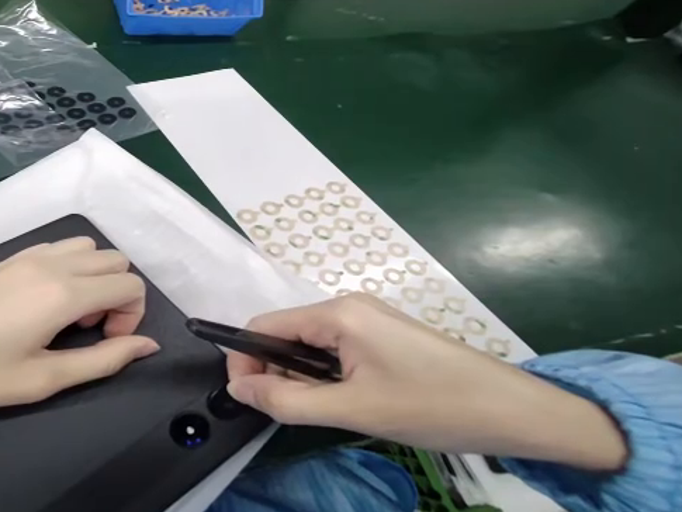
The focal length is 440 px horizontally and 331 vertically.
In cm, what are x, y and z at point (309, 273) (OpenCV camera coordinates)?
(-1.9, 1.3, 27.9)

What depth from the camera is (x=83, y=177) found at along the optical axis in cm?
20.5

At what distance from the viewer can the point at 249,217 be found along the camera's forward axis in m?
0.278

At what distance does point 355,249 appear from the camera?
303 mm

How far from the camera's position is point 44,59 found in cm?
26.5

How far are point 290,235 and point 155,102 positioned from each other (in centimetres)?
16.7

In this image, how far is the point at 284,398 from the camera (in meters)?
0.171

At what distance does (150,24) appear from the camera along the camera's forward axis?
13.01 inches

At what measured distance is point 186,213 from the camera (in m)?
0.220

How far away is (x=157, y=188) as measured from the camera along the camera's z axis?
0.717ft

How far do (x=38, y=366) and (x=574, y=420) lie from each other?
0.558ft

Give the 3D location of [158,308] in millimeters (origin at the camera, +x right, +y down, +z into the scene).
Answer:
(-81, 35, 197)

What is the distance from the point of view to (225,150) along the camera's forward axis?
295 millimetres

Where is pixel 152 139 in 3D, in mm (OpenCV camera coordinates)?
(-123, -106, 276)

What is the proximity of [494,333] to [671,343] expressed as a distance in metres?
0.113
